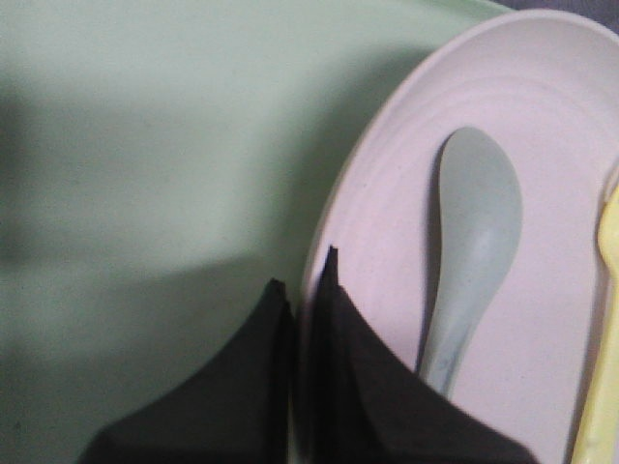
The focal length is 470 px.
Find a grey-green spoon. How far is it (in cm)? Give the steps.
Pixel: (474, 233)
Edges: (464, 355), (486, 134)
Size in pixels = √((486 - 464)² + (355 - 134)²) = 222 px
Physical size ≈ 8.6 cm
Distance from the camera = focal length · physical size / size in pixels = 470 · 8.6 / 222 = 18.2 cm
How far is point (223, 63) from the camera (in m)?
0.159
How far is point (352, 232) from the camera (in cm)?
15.6
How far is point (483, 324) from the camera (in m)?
0.190
